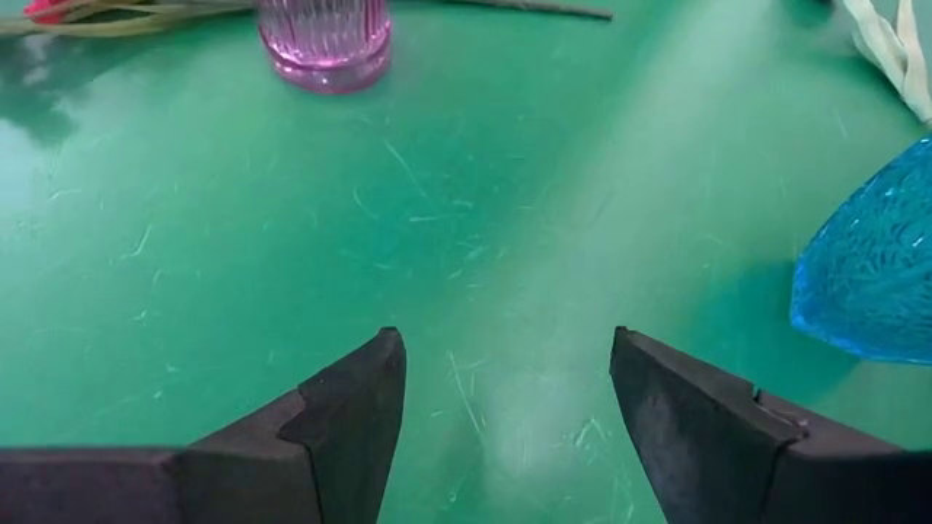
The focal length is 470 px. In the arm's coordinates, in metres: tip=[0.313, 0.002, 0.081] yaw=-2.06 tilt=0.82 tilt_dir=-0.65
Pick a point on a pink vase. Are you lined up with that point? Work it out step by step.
Pink vase: pixel (324, 34)
Going straight down, the gripper lands at: (458, 410)
Gap right in the picture ≈ -0.069 m
Gap up in the picture ≈ 0.156 m
Picture right, in the arm's axes = (cos(yaw), sin(yaw)) = (cos(-2.06), sin(-2.06)) = (-0.470, -0.883)
Picture up, in the arm's axes = (-sin(yaw), cos(yaw)) = (0.883, -0.470)
Move = gap right × picture right + gap up × picture up = -0.069 × (-0.470, -0.883) + 0.156 × (0.883, -0.470) = (0.170, -0.012) m
Goal = tip + move = (0.313, 0.002) + (0.170, -0.012) = (0.483, -0.010) m
Distance to move = √(0.170² + (-0.012)²) = 0.170 m
Lined up (within 0.02 m)? 0.170 ≥ 0.02, so no
